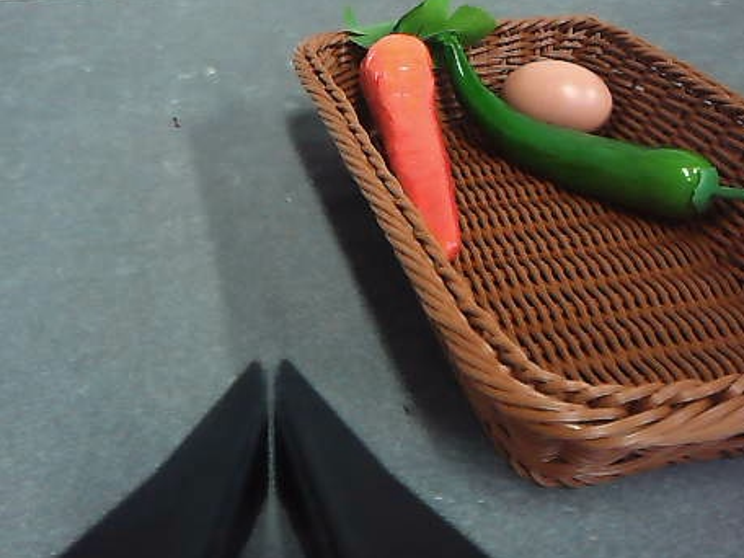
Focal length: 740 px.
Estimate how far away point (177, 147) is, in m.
0.45
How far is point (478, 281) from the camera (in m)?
0.32
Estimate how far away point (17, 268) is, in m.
0.35
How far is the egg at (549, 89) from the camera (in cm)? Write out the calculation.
Physical span ~ 5.8 cm
Endpoints: (508, 75), (612, 110)
Span in pixels = sqrt((612 - 508)**2 + (110 - 75)**2) = 110 px
Depth = focal length * physical span / span in pixels = 740 * 5.8 / 110 = 39.0 cm
